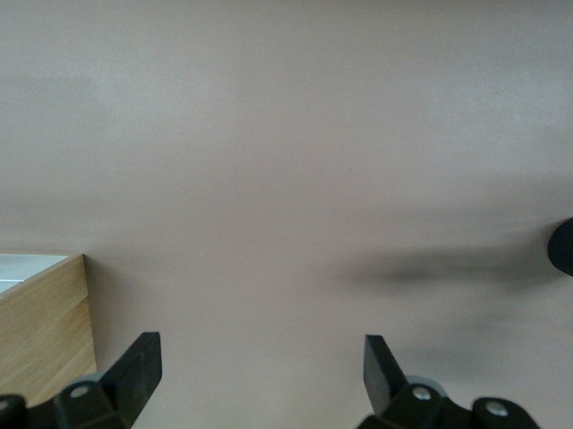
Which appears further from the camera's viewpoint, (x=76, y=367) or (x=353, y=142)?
(x=76, y=367)

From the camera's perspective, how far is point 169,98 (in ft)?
1.66

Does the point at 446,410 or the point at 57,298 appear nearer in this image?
the point at 446,410

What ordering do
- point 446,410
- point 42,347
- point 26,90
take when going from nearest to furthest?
1. point 446,410
2. point 42,347
3. point 26,90

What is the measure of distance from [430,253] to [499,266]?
0.382 ft

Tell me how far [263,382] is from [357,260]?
27.8cm

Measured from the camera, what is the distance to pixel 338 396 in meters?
0.62

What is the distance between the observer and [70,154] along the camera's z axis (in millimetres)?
525

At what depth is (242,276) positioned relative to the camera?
56.7 cm

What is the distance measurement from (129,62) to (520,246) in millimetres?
659

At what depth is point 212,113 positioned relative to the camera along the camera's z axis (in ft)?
1.67

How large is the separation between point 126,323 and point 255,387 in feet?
0.83

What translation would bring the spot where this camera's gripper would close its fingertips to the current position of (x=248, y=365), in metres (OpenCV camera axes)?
(-0.060, 0.202, 0.442)

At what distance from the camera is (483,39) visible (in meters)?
0.48

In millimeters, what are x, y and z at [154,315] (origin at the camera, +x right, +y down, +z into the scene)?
(-228, 169, 586)

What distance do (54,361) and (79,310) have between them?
0.265ft

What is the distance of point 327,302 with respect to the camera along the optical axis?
57.5cm

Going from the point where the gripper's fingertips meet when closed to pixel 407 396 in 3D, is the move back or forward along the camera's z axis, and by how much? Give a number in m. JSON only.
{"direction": "back", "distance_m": 0.059}

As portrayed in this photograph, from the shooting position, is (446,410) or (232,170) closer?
(446,410)

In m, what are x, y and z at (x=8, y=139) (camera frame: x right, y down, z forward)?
(-0.426, -0.116, 0.522)

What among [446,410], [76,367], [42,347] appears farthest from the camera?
[76,367]

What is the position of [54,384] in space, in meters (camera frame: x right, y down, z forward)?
(-0.343, 0.247, 0.502)

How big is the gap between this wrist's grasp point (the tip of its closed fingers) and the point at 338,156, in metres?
0.40

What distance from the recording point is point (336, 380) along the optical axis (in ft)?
2.00

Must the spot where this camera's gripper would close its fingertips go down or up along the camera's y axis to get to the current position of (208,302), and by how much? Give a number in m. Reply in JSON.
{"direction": "down", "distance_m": 0.085}

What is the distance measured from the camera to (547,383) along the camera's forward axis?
604 millimetres

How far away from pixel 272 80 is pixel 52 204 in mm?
396
